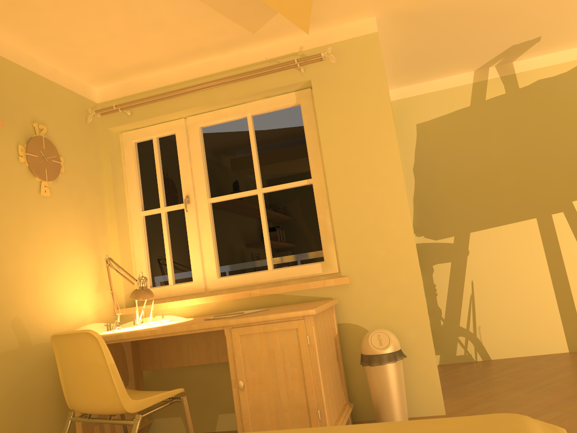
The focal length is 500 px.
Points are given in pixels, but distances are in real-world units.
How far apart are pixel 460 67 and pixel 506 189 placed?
109cm

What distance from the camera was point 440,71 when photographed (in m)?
4.18

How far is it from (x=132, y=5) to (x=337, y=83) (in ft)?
4.15

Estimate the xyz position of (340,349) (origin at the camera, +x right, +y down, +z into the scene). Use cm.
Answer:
(30, 77, 290)

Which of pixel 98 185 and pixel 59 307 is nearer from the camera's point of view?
pixel 59 307

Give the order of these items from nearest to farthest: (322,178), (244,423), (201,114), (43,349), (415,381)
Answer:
(244,423), (43,349), (415,381), (322,178), (201,114)

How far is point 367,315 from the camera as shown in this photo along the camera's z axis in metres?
2.96

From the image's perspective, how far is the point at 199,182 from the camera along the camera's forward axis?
3448 mm

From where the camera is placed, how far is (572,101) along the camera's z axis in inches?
160

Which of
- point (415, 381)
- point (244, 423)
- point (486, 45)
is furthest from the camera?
point (486, 45)

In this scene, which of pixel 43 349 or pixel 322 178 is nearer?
pixel 43 349

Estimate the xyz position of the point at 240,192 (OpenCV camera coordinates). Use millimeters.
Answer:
(-322, -162, 3377)

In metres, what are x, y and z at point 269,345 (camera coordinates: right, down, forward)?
(-0.09, 0.62, 2.40)

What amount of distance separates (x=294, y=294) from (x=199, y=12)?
1729 millimetres

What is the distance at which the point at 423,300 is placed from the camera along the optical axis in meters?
2.89

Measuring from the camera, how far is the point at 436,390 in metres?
2.83

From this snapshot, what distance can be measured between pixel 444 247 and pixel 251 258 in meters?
1.80

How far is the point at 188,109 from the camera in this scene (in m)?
3.38

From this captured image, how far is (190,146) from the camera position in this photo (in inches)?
138

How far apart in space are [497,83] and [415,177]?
104 cm

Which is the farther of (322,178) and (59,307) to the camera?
(322,178)

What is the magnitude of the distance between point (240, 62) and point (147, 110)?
732 millimetres

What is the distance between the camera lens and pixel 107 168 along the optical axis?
3.50 m
